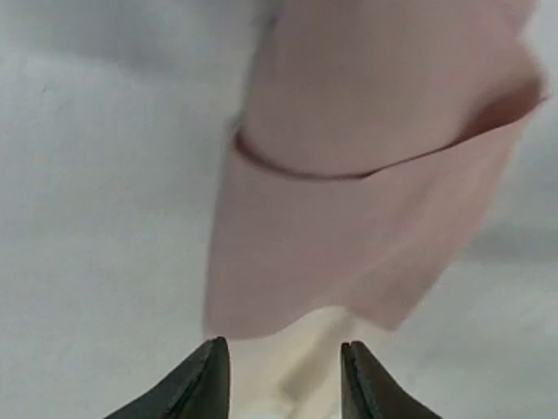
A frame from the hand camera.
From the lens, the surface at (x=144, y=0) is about 17.6 cm away.
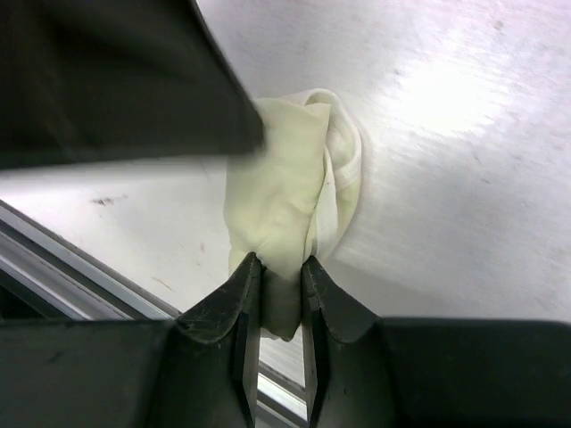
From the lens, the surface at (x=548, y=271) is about 12.7 cm away.
